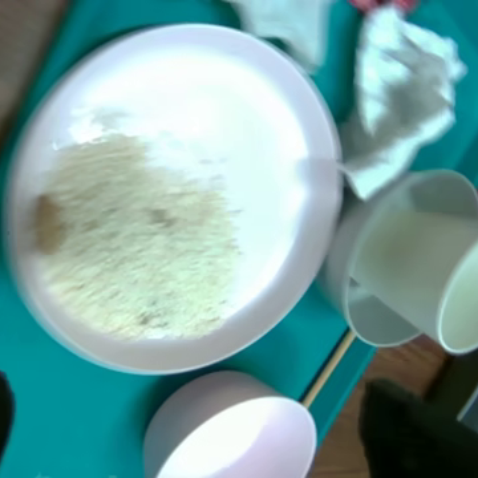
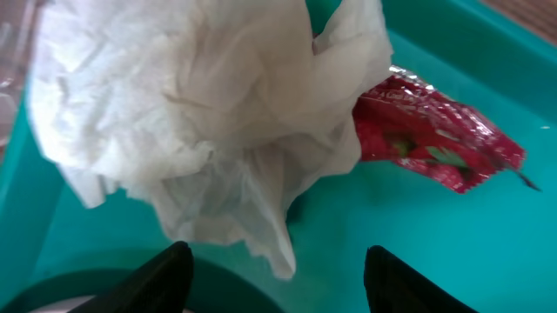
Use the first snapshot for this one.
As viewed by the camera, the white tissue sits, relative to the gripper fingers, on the right.
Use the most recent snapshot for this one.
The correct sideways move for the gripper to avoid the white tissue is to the right.
